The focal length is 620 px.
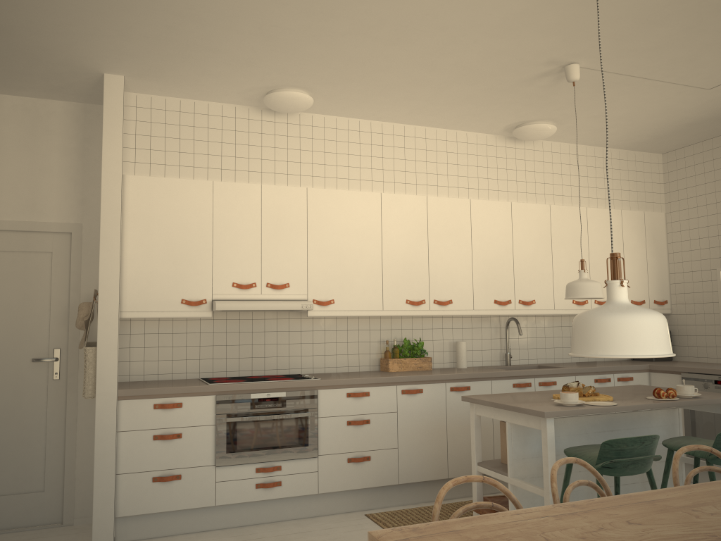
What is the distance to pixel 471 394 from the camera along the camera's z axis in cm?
473

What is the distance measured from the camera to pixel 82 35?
341 centimetres

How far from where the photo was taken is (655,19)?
332 centimetres

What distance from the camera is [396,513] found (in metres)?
4.29

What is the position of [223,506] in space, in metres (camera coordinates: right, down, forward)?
(-0.89, 1.56, 4.05)

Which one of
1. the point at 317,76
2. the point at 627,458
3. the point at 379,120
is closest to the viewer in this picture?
the point at 627,458

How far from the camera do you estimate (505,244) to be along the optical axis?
5.24 m

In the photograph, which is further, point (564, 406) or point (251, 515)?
point (251, 515)

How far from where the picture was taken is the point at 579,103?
458cm

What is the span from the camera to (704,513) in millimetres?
1760

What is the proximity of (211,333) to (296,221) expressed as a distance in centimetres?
104

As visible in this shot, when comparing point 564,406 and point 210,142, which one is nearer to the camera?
point 564,406

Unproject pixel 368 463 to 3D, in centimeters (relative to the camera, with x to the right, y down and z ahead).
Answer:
(6, 138, 438)

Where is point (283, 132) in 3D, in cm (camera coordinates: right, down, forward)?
(-57, -99, 462)

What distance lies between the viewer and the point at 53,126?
14.3 feet

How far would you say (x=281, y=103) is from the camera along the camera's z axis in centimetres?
426

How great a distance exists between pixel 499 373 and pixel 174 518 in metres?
2.52

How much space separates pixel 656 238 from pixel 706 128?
3.63ft

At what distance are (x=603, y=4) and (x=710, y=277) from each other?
3295 mm

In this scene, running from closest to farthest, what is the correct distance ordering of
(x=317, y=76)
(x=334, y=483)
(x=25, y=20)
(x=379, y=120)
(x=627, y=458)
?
1. (x=627, y=458)
2. (x=25, y=20)
3. (x=317, y=76)
4. (x=334, y=483)
5. (x=379, y=120)

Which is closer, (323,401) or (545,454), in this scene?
(545,454)

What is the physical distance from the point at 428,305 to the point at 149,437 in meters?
2.25

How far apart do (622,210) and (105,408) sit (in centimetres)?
462
